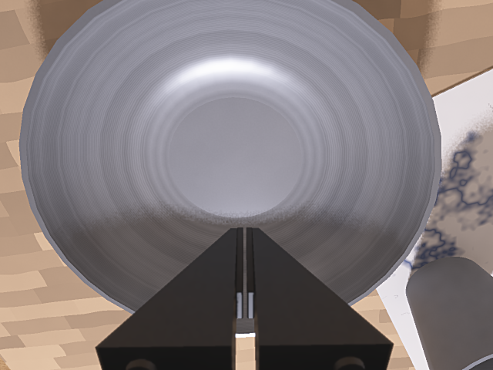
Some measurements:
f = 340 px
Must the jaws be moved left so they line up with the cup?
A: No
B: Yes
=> A
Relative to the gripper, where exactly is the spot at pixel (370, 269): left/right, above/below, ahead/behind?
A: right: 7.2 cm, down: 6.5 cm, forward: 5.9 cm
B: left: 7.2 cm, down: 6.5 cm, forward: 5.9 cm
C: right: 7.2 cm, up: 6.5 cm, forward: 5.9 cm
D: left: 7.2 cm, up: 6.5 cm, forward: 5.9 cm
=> A
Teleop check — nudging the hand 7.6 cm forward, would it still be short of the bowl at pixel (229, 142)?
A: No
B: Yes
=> B
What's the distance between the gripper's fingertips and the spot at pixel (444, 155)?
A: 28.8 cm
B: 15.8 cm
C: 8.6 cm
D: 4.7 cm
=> B
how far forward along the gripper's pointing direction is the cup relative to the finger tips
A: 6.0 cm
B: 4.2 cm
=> B
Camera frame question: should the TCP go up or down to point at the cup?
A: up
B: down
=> B
